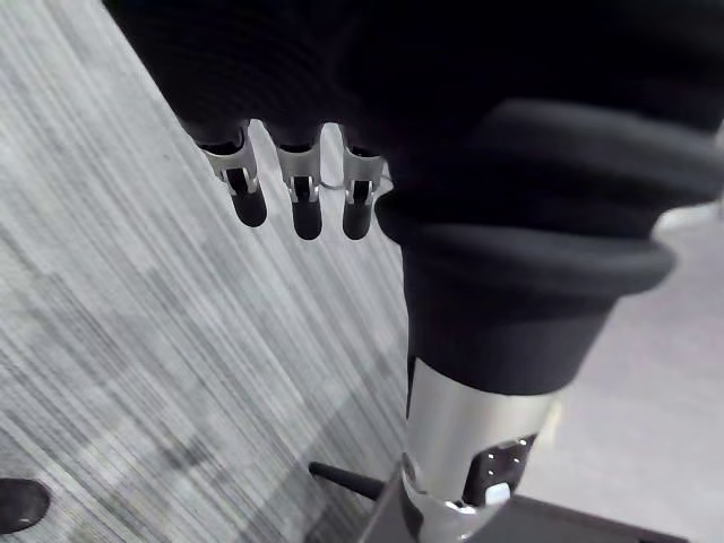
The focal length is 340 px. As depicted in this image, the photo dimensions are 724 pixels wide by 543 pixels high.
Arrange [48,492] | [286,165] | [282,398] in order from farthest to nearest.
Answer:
[282,398], [48,492], [286,165]

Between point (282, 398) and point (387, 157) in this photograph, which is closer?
point (387, 157)

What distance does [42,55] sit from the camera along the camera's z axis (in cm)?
49.5

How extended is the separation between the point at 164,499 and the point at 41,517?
6.41 inches

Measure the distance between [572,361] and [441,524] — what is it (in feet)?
0.22

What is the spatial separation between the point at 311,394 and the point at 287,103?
2.637 feet

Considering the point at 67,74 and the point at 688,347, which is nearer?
the point at 67,74

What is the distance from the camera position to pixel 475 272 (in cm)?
6.0

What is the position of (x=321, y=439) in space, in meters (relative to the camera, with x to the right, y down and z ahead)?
(-0.124, 0.372, 0.816)

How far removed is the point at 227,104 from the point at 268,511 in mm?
835

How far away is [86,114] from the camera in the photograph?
1.757 ft

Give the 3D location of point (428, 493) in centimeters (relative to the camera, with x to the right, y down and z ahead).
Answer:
(1.6, 6.0, 9.9)

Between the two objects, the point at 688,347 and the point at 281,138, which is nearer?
the point at 281,138

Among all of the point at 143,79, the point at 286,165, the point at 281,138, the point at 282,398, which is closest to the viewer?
the point at 281,138

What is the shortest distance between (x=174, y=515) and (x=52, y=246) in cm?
48.0

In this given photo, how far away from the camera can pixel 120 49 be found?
0.57m

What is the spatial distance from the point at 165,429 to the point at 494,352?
687 millimetres

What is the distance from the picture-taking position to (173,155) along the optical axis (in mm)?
624

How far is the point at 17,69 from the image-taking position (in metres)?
0.47

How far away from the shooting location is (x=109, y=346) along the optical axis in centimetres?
54.1

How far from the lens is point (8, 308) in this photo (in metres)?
0.47

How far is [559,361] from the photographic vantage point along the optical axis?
0.235 ft

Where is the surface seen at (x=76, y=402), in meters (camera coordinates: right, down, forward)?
(-0.446, 0.178, 0.510)
